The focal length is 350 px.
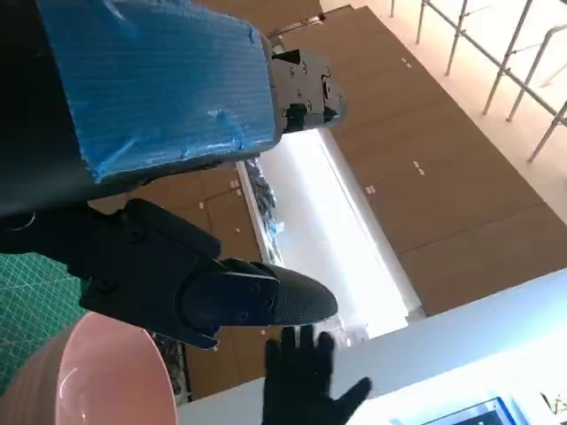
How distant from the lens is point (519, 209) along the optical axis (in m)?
1.989

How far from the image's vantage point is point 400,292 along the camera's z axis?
194.2 cm

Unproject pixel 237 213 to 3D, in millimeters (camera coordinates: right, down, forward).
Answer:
(-281, -6, 2206)

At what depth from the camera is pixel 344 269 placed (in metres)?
2.105

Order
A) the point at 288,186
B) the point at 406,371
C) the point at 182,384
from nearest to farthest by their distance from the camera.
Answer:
the point at 406,371, the point at 182,384, the point at 288,186

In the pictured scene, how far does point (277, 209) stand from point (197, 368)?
1.098m

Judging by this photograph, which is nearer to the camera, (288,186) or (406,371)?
(406,371)

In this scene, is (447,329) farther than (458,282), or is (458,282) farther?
(458,282)

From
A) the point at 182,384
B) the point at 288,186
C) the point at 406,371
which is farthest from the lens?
the point at 288,186

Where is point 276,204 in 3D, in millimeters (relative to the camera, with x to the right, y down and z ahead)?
(-38, -67, 2397)

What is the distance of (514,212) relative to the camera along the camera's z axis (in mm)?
1986

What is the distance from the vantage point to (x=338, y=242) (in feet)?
7.180

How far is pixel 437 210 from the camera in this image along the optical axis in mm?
2084

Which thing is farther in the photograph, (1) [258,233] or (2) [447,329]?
(1) [258,233]

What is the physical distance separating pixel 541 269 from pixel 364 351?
4.576 ft

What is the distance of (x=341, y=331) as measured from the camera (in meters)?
1.947

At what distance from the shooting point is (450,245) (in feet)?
6.468

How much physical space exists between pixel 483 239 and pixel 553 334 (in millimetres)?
1120

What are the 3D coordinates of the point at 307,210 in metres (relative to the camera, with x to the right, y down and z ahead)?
(0.171, -0.030, 2.333)

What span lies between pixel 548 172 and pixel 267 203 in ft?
6.343

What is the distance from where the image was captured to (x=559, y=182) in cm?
230.0

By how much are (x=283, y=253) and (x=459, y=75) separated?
7.012 ft

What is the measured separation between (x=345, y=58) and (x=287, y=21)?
0.779 meters
